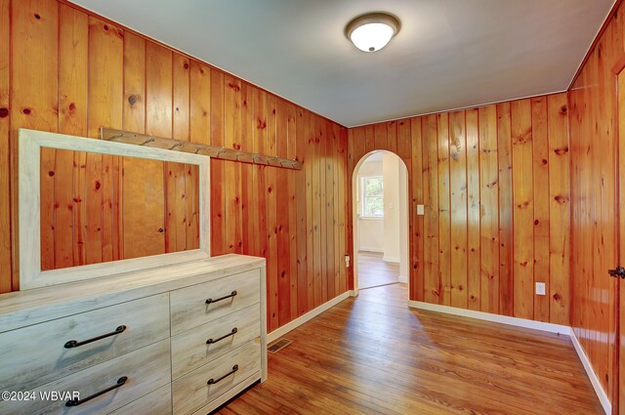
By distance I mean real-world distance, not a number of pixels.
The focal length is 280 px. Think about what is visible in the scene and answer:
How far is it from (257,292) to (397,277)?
3.47 m

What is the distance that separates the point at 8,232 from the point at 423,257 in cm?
356

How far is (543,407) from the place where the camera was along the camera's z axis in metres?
1.77

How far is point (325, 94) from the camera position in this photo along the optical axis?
2.75m

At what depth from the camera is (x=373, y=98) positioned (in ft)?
9.37

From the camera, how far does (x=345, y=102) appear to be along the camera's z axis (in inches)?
117

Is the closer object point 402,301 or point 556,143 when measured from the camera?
point 556,143

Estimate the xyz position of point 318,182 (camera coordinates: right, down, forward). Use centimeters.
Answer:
(8, -31, 342)

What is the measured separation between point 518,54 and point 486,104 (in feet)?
3.62

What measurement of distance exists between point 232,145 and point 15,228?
4.62 ft

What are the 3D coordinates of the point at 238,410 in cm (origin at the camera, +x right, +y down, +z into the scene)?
(-47, 129, 179)

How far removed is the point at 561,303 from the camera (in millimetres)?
2783

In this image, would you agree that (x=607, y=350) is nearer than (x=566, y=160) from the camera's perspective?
Yes

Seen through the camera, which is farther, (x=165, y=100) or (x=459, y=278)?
(x=459, y=278)

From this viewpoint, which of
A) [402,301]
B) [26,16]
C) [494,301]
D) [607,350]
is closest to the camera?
[26,16]

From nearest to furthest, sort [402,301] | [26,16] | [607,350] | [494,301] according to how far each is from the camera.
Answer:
[26,16] < [607,350] < [494,301] < [402,301]

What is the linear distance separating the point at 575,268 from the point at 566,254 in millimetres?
284

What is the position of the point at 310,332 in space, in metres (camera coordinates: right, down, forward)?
(-0.02, 1.27, 2.87)

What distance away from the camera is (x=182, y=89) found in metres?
2.01

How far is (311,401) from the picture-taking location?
187cm

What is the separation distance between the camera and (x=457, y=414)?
173cm

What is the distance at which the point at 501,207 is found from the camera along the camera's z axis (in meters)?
3.03

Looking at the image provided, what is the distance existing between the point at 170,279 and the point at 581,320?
3.11 meters
